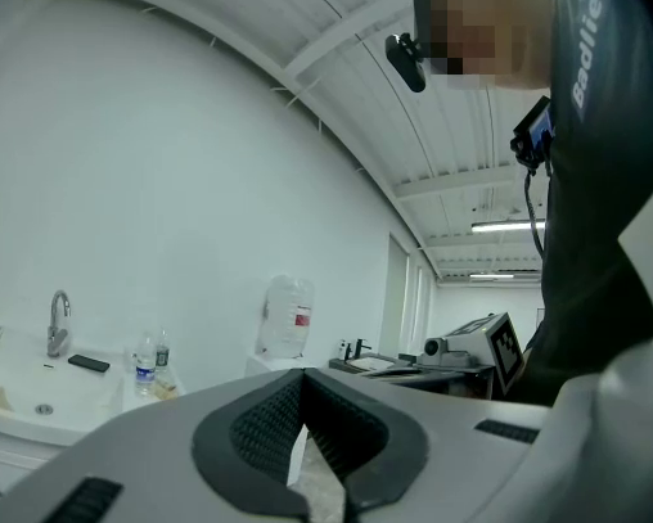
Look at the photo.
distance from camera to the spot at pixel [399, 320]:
3.29 m
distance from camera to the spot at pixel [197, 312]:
0.79 m
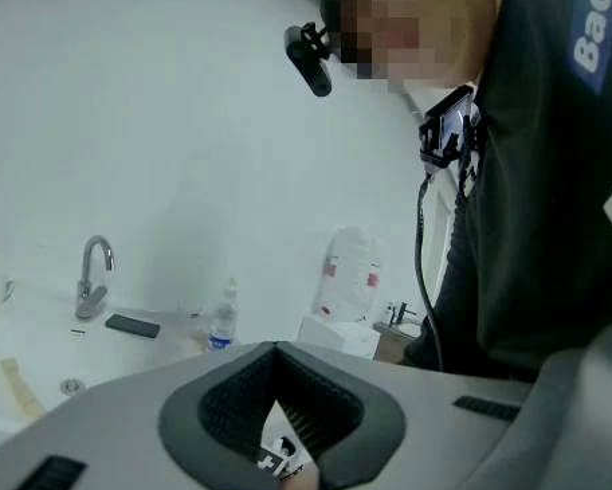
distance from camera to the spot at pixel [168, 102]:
0.51 m
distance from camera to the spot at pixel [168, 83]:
0.49 m
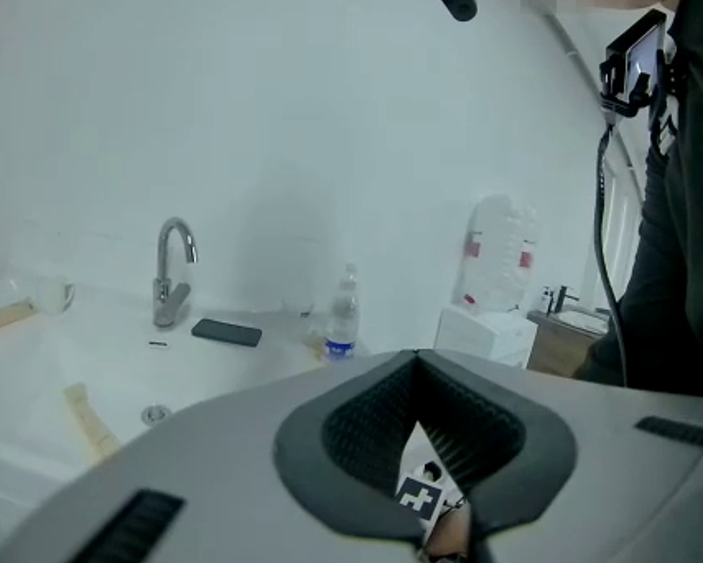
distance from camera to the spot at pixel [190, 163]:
0.53 m
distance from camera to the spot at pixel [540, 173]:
1.08 m
